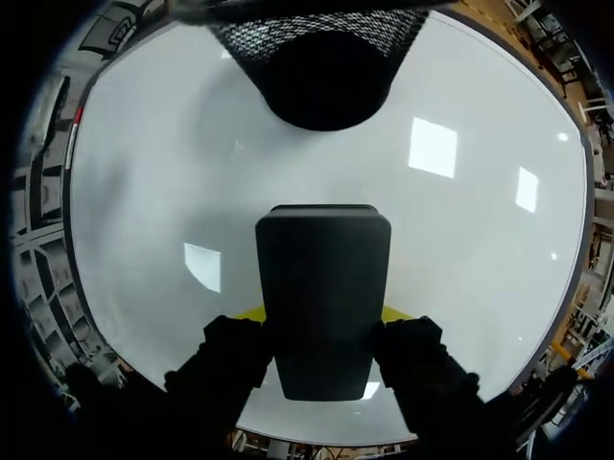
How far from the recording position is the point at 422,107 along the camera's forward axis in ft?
0.33

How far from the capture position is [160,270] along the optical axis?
0.14 meters

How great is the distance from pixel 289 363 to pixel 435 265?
0.11m

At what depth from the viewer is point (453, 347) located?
0.435 ft

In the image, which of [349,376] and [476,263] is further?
[476,263]

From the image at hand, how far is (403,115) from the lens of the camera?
10.4 cm

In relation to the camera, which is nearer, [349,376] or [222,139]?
[349,376]

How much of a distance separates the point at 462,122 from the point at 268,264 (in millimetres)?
152

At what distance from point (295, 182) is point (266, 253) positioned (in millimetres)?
55

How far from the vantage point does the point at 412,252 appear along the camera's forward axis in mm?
120

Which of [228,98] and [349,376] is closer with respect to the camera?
[349,376]

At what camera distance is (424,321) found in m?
0.08

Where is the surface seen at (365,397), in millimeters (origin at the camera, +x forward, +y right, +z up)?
(151, 47, -172)

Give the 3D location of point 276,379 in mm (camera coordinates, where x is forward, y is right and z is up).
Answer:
(152, -40, -142)

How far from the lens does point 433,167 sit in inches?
4.27

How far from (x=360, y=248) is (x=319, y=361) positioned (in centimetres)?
6.2

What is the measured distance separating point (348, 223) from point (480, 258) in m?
0.12

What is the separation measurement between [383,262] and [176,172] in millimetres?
153

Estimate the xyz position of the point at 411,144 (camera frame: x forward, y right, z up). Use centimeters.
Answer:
(10.7, 5.7, 5.3)

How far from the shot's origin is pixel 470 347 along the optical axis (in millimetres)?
132

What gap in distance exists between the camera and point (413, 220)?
0.12 m
